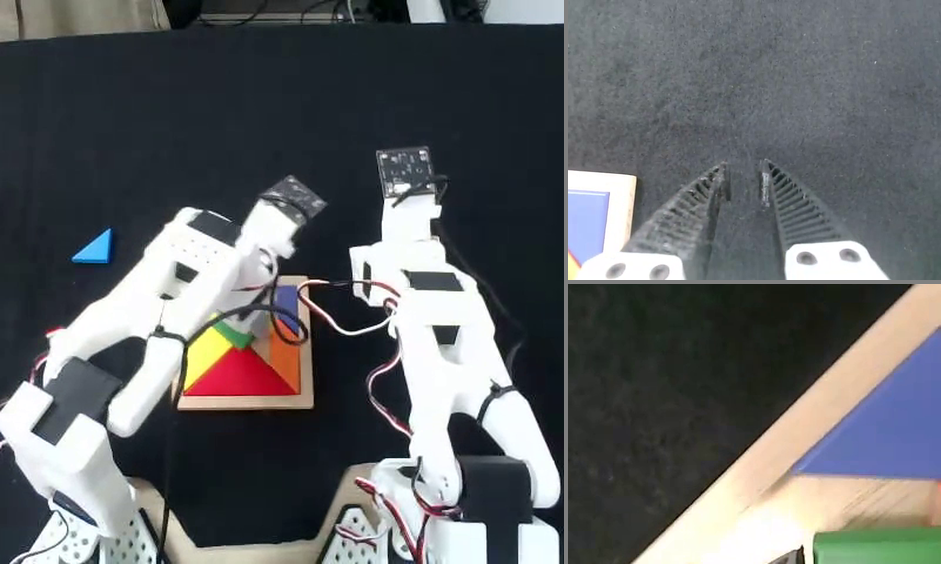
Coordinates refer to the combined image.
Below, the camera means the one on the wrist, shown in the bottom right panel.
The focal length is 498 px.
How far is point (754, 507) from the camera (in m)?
0.126
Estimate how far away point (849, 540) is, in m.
0.116
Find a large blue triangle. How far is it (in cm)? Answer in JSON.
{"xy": [939, 417], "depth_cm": 11.2}
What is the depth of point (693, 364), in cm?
11.4
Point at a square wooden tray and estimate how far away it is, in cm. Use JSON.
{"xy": [706, 537], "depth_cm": 12.7}
